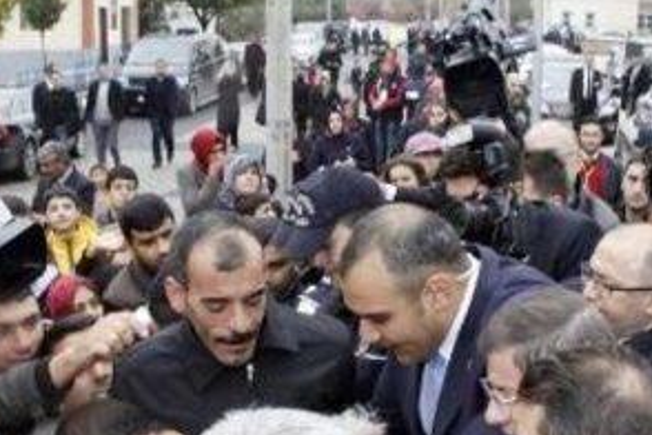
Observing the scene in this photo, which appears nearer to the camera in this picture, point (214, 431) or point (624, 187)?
point (214, 431)

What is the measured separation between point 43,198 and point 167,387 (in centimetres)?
590

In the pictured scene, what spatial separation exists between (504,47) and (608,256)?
3.75m

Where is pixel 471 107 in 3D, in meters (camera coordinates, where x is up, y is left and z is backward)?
(0.60, -0.79, -7.67)

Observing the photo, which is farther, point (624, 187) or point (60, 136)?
point (60, 136)

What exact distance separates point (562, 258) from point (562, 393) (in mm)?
3499

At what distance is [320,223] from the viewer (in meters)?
4.95

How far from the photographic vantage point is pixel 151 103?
21.3 meters

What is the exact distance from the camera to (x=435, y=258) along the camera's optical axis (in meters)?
3.73

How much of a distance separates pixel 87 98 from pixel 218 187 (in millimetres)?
13174

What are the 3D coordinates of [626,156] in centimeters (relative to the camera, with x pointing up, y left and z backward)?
(42, -209, -976)

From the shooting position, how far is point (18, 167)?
19.7 m

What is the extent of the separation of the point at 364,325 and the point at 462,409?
0.63 m

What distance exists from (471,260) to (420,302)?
274 mm

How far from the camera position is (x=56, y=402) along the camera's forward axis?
157 inches

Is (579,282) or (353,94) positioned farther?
(353,94)

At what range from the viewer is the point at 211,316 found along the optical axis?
4068 millimetres

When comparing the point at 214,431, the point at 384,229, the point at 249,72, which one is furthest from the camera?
the point at 249,72

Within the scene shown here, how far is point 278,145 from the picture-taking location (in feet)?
33.3

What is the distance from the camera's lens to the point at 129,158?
23.2m

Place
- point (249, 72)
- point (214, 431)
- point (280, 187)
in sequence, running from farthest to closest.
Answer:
point (249, 72), point (280, 187), point (214, 431)

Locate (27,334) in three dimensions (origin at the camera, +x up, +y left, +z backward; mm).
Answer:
(-374, 956, -4487)

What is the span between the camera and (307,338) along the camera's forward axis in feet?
14.2
